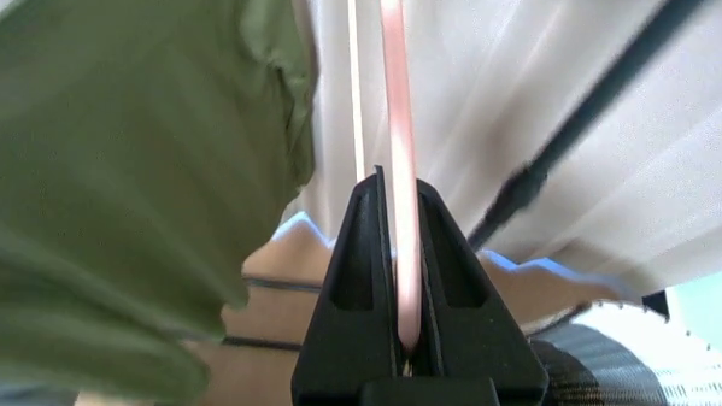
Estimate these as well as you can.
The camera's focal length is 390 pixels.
[INFO] depth to the surface at [650, 115]: 56.9 centimeters.
[INFO] depth separation the surface at [600, 333] to the surface at [233, 339]: 25.9 centimeters.
[INFO] the surface at [579, 274] depth from viewpoint: 118.8 centimeters.
[INFO] depth order the surface at [441, 176] vs the surface at [526, 65] - farther: The surface at [441, 176].
[INFO] lens-to-surface at [510, 118] distance: 60.9 centimeters.
